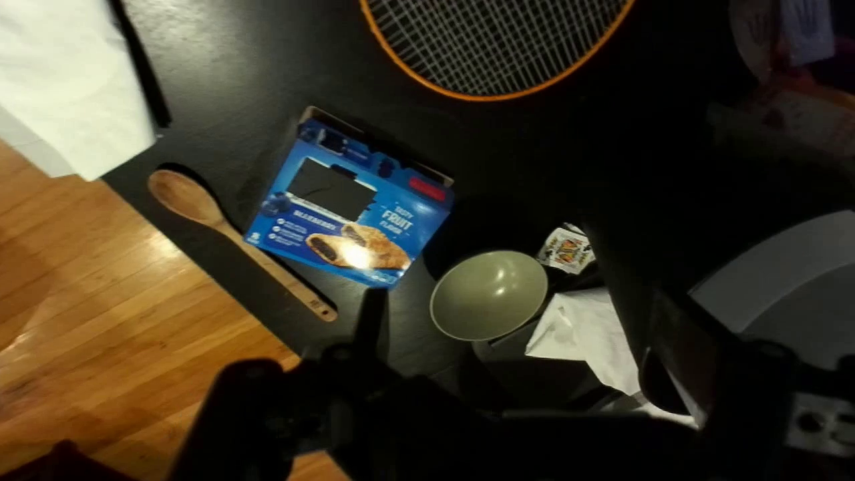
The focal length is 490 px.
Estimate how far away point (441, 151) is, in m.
0.583
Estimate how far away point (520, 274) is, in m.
0.699
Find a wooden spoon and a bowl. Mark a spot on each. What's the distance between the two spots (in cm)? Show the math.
Wooden spoon: at (182, 196), depth ~ 53.7 cm
Bowl: at (488, 296), depth ~ 72.5 cm
Offset across the image ~ 38.0 cm
Depth offset = 72.5 - 53.7 = 18.8 cm
Distance = sqrt(offset across the image**2 + depth offset**2) = sqrt(38.0**2 + 18.8**2) = 42.4 cm
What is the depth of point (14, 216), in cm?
125.6
